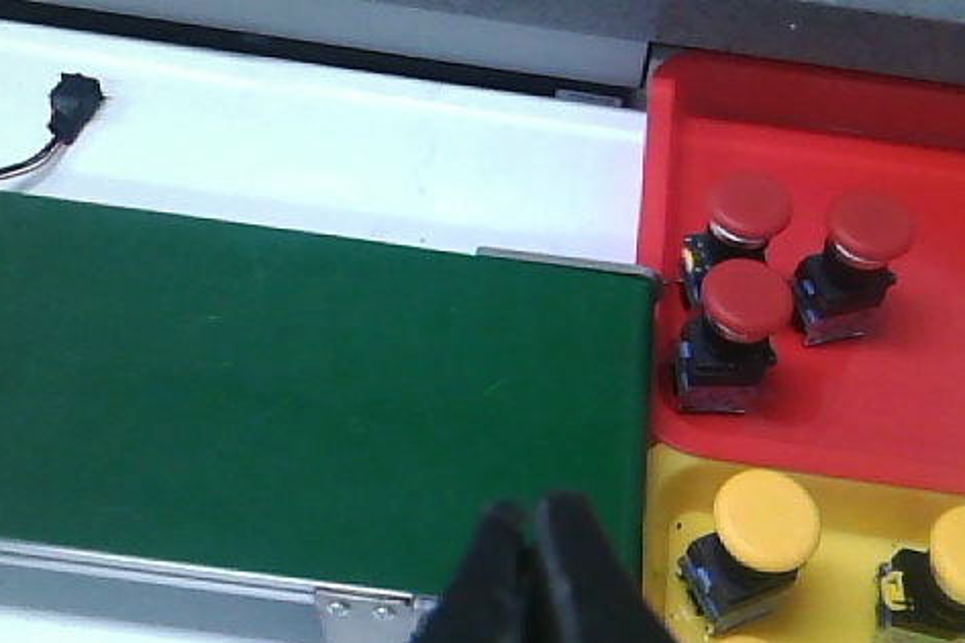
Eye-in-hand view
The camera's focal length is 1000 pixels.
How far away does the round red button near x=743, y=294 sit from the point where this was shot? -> about 40.7 cm
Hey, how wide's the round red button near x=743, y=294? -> about 3.6 cm
